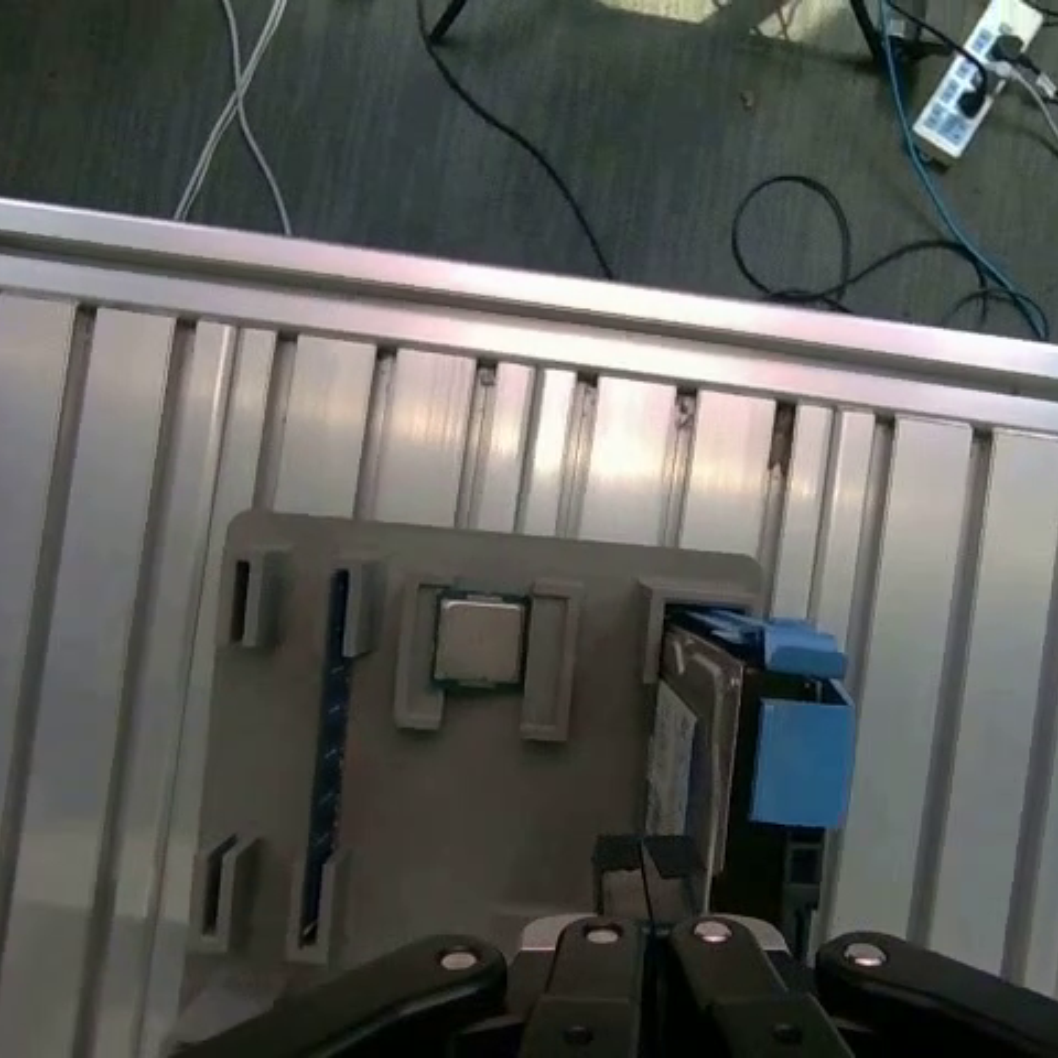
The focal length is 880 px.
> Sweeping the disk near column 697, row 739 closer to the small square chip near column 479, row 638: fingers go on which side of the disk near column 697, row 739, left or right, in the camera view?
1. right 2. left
1
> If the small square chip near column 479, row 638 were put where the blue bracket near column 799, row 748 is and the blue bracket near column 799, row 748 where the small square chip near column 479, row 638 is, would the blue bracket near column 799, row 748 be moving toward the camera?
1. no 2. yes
1
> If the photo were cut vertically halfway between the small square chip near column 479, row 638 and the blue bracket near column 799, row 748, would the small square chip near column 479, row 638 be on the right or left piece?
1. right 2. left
2
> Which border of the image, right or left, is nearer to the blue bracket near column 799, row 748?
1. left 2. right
2
